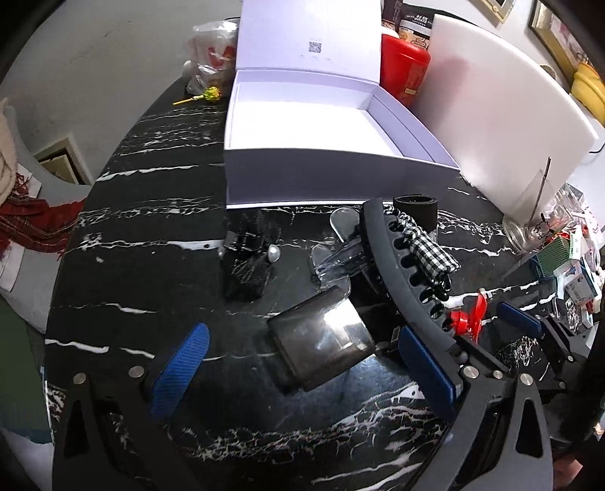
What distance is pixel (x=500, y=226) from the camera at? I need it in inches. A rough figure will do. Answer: 10 in or so.
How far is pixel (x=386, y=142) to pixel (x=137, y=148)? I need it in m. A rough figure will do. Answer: approx 0.33 m
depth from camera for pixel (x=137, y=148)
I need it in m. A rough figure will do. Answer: That's 0.21 m.
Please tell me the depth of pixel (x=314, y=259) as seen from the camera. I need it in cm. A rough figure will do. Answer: Around 17 cm.
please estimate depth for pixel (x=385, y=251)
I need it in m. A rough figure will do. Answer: Maybe 0.13 m.
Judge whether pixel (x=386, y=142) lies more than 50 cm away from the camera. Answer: No
